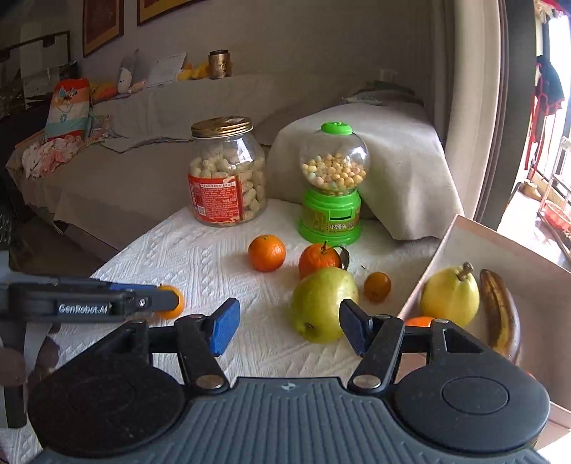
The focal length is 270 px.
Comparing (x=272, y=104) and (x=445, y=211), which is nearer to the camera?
(x=445, y=211)

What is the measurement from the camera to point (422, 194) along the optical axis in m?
0.29

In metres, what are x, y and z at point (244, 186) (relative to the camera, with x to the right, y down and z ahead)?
(-0.058, -0.073, 0.348)

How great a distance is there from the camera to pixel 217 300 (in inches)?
10.35

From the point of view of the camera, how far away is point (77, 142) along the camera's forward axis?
4.007 feet

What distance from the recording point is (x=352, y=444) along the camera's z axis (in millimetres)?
35

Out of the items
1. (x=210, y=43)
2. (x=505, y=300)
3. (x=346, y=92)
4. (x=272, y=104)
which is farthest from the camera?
(x=210, y=43)

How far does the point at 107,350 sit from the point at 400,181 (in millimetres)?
318

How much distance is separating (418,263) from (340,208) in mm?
119

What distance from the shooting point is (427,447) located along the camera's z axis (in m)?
0.03

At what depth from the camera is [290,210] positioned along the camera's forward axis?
1.328 ft

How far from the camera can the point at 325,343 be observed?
0.22 m

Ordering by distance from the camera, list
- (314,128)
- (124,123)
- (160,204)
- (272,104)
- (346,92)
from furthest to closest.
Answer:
(124,123), (272,104), (346,92), (160,204), (314,128)

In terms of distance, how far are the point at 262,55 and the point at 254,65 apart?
6.3 cm

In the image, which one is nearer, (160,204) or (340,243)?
(340,243)

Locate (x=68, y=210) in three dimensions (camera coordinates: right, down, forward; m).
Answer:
(-0.920, -0.126, 0.827)

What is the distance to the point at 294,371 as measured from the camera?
199 millimetres

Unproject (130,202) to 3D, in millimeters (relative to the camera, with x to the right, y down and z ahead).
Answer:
(-447, -107, 653)

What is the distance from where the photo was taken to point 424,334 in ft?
0.27

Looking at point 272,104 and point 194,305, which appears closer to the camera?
point 194,305

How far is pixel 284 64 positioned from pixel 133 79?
105.9cm

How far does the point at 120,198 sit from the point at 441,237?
80.4 cm

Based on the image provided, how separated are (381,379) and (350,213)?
27.6 cm
